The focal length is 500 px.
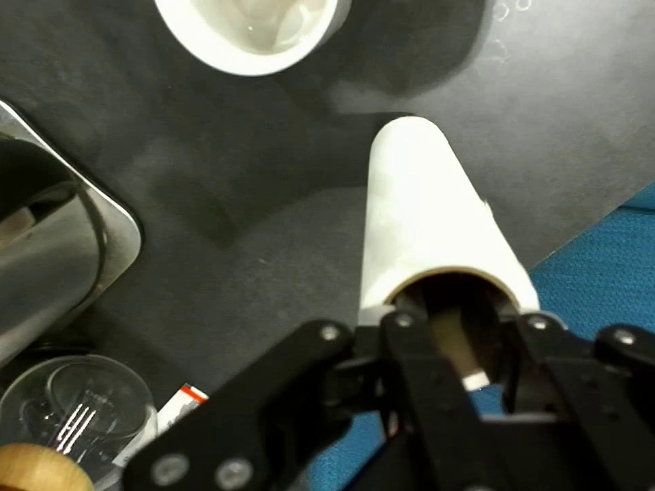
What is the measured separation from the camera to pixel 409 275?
0.143m

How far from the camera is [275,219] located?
38.9cm

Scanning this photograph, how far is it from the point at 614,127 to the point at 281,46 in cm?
22.7

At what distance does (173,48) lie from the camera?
0.344 metres

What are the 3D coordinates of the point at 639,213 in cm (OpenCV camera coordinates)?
(53.3, -5.6, 82.8)

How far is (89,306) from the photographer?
44.5 centimetres

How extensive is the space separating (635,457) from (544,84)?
0.984 ft

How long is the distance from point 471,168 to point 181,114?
21.0cm

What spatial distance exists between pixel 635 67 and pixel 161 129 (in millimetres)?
323

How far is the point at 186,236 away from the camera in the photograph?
40.5cm

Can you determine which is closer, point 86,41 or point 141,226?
point 86,41

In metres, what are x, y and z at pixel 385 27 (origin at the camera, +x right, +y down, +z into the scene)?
(0.038, -0.140, 0.320)

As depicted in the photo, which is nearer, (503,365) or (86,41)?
(503,365)

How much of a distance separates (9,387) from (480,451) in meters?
0.489

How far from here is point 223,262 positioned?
0.411 metres

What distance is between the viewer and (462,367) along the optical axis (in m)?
0.156

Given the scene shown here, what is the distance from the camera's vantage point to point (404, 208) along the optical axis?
181mm

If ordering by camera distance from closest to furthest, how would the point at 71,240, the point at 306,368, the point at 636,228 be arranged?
the point at 306,368
the point at 71,240
the point at 636,228

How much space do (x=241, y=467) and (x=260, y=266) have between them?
1.074 feet

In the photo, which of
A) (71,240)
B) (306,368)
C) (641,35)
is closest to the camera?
(306,368)

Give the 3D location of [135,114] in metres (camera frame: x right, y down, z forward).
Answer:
(-0.137, -0.094, 0.368)

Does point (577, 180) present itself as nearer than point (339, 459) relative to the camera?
Yes

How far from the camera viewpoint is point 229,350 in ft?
1.473
